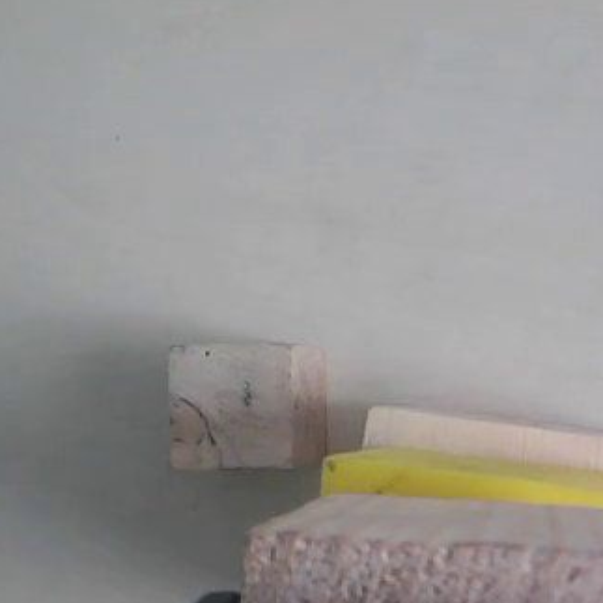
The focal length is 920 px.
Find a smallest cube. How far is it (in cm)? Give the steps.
Location: (245, 400)
Edges: (171, 407), (326, 403)
Size in the image = sqrt((326 - 171)^2 + (407 - 403)^2) = 155 px
Actual size ≈ 5.0 cm
Depth = focal length * actual size / size in the image = 920 * 5.0 / 155 = 29.7 cm
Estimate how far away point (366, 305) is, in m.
0.320
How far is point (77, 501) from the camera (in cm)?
33.6
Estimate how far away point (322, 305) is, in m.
0.322
